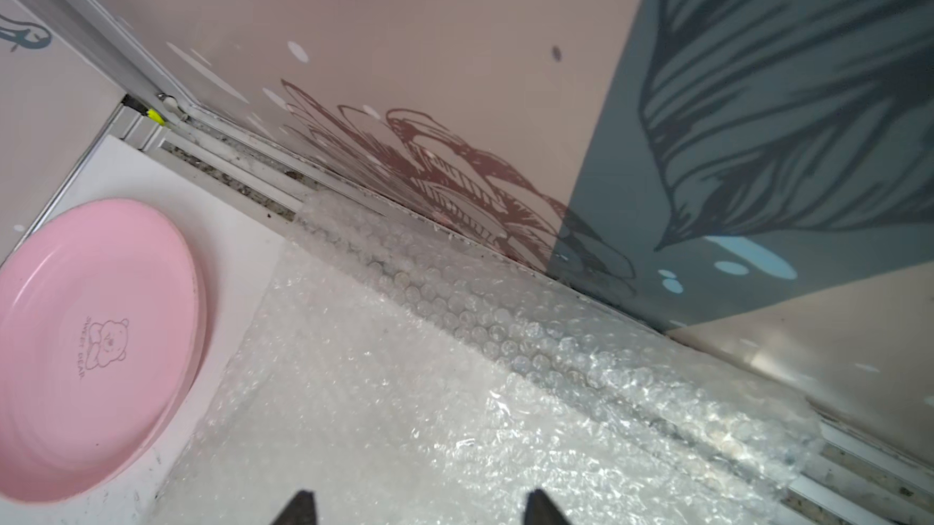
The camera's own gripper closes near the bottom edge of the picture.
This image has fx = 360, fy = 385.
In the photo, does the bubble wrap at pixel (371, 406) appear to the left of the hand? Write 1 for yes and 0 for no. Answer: 1
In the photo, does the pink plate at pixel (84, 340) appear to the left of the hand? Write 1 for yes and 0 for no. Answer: 1
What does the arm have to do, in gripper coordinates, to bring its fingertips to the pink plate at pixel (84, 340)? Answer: left by 25.2 cm; down by 5.3 cm; forward by 16.3 cm
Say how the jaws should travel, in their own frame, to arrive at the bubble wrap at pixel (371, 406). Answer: left by 3.1 cm; down by 6.5 cm; forward by 11.0 cm
